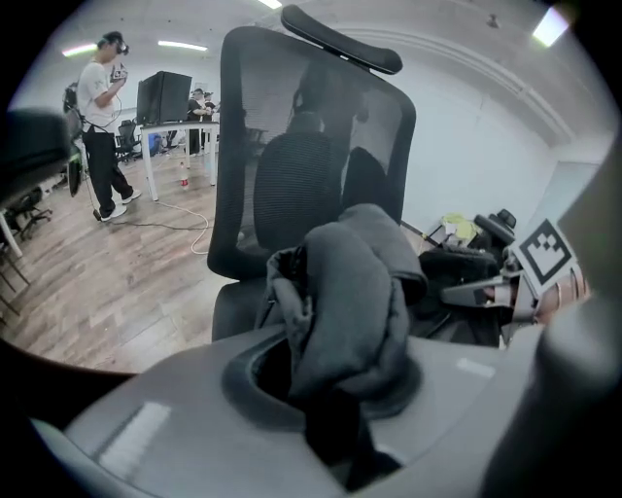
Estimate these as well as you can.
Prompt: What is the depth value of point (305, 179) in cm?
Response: 25.2 cm

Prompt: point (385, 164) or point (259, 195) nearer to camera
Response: point (259, 195)

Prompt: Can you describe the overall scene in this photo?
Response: This is a wide, distorted view of a bright indoor workspace with a wood-look floor and white walls. A dark office chair stands in the middle with dark fabric in front of it, and a person in a white top and dark trousers stands on the left near a white table. Assorted items are piled up on the right.

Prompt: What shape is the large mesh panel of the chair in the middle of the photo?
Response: It is roughly a rectangle with rounded corners.

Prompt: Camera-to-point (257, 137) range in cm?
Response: 19.9 cm

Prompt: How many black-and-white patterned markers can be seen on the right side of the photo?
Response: There is one black-and-white patterned marker.

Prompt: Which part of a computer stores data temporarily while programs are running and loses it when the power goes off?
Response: RAM

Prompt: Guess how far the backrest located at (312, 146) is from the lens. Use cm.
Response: 24.0 cm

